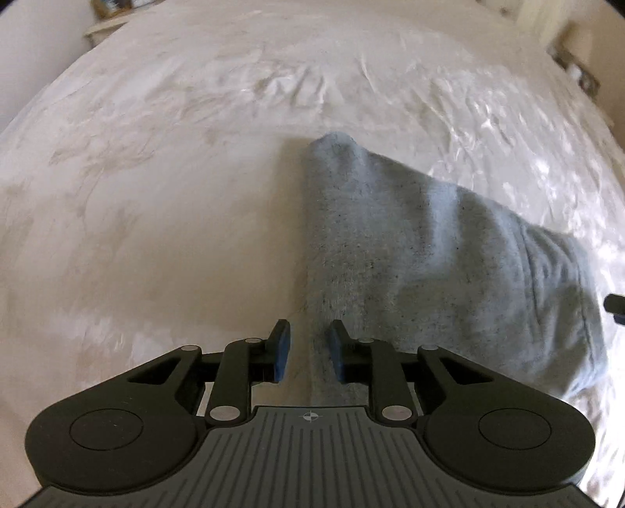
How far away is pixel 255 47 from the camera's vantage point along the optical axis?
0.968ft

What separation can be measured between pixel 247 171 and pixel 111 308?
133mm

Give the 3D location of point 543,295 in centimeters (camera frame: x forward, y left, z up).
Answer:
(16.0, -16.9, -2.1)

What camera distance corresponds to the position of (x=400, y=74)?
0.290m

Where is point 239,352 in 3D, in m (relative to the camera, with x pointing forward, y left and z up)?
(0.091, 0.023, -0.028)

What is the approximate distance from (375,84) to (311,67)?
0.075 metres

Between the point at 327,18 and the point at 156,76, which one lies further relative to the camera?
the point at 327,18

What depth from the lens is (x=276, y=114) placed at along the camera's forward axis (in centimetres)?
22.2

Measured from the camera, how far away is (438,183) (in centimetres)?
19.0

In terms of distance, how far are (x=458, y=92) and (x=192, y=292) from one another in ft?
1.232

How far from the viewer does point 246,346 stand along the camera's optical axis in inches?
3.78

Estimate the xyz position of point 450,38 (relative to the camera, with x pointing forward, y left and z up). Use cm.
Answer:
(44.7, -31.8, 51.8)

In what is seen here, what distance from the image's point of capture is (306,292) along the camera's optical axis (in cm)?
16.0

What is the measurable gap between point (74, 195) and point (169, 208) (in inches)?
3.59

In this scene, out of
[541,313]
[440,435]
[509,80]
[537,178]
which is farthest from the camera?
[509,80]

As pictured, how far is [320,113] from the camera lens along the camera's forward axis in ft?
0.747

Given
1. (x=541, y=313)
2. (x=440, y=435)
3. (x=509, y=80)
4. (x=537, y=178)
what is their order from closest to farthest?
(x=440, y=435) → (x=541, y=313) → (x=537, y=178) → (x=509, y=80)

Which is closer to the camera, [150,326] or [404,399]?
[404,399]

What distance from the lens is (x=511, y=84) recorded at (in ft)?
1.197

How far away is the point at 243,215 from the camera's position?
0.184m

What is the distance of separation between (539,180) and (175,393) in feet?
1.113

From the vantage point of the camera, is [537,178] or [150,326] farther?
[537,178]
